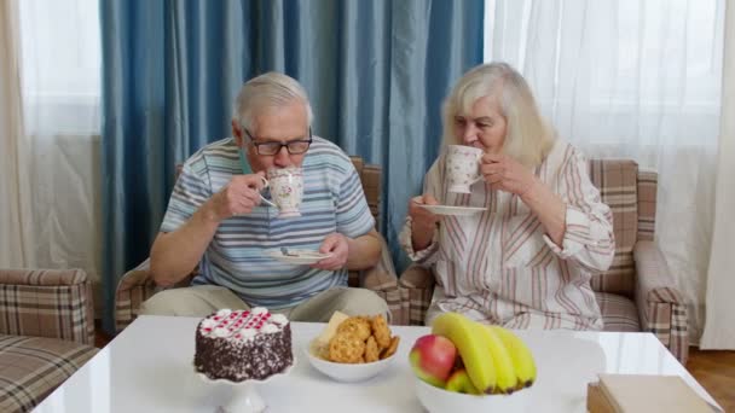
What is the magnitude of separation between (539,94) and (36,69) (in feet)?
6.16

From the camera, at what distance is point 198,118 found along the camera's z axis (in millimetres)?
2727

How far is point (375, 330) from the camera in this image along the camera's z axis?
4.38 feet

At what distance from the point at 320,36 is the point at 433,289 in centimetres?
106

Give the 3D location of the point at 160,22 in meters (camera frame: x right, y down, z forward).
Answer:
(-0.75, -0.66, 2.74)

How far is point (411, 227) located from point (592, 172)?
2.44 feet

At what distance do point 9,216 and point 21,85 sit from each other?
523 millimetres

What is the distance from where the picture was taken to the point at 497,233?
190 centimetres

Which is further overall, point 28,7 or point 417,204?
point 28,7

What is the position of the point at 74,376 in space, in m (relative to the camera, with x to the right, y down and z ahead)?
(-0.52, 0.30, 1.35)

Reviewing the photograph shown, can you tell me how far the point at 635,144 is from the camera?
2.69m

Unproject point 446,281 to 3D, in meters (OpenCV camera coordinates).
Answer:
(0.21, 0.20, 2.00)

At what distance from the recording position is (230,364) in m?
1.15

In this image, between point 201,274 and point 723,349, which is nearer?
point 201,274

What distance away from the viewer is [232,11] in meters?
2.62

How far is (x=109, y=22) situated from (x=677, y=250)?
7.26 ft

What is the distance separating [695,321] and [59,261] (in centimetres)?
247

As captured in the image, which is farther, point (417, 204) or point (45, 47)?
point (45, 47)

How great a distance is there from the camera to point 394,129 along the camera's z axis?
2.66 metres

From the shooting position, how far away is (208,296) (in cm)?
194

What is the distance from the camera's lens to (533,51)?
264 centimetres
